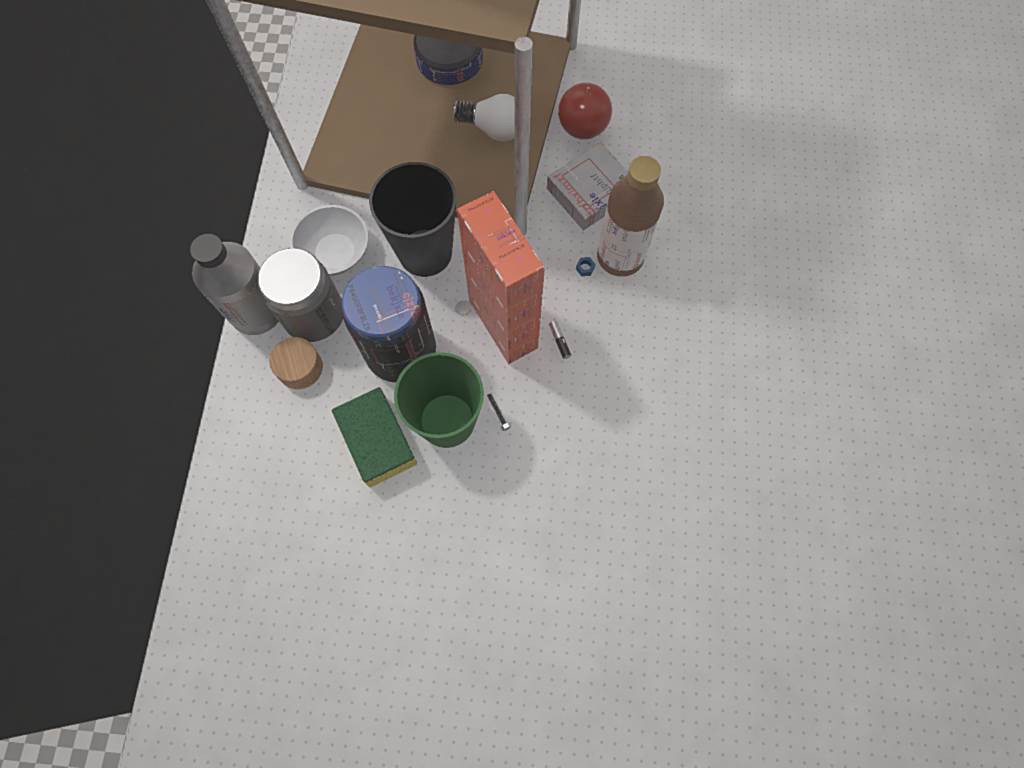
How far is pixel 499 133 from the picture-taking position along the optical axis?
0.854m

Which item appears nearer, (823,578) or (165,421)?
(823,578)

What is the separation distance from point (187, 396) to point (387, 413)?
84.8 centimetres

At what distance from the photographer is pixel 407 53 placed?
0.932 metres

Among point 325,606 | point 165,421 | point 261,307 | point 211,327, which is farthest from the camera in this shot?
point 211,327

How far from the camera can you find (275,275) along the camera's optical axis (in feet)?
2.421

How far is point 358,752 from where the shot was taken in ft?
2.248

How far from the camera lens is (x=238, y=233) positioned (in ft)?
5.274

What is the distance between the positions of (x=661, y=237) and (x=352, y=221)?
1.184 ft

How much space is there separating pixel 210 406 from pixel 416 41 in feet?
1.643

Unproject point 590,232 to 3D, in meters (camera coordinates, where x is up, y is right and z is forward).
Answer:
(0.179, 0.093, 0.862)

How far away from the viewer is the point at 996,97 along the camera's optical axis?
923mm

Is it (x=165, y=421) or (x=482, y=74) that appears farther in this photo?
(x=165, y=421)

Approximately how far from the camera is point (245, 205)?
163.2 cm

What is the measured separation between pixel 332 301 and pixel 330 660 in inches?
14.26

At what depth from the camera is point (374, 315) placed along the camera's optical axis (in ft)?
2.249

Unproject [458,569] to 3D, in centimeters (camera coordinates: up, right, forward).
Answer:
(-18.7, -5.4, 73.8)
